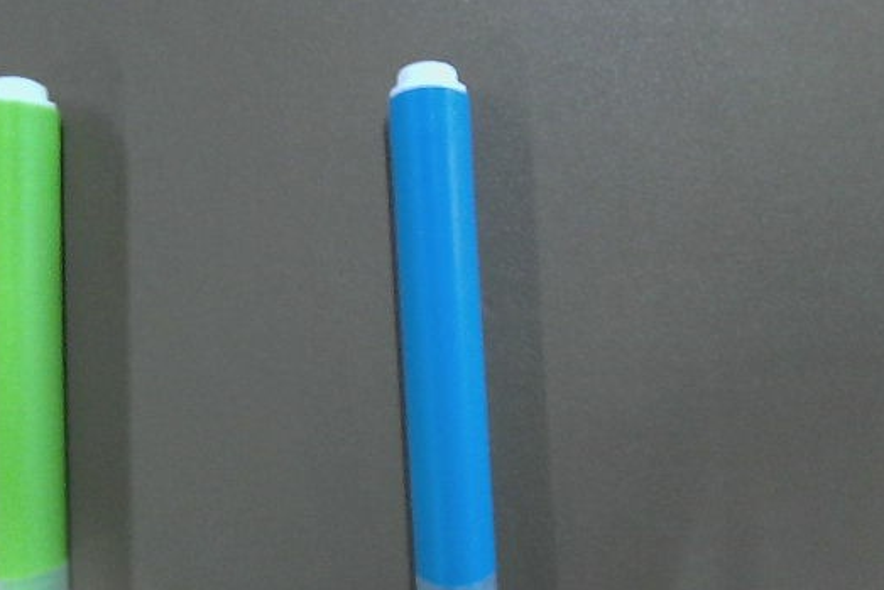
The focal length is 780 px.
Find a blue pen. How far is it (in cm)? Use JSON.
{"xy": [430, 98], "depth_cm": 14.1}
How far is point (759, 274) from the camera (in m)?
0.150
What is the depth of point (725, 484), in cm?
14.9
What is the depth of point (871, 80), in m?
0.150
